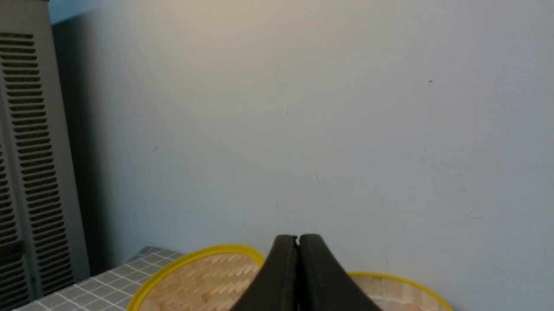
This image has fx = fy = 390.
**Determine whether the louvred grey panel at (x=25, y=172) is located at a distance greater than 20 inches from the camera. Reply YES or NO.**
YES

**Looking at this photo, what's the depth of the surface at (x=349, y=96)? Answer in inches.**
25.3 inches

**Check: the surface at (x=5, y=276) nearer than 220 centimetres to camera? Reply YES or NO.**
YES

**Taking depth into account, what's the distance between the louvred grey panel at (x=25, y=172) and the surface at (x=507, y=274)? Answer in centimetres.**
100.4 centimetres

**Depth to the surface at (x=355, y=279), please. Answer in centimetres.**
70.0 centimetres

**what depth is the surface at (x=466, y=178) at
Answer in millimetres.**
569 millimetres

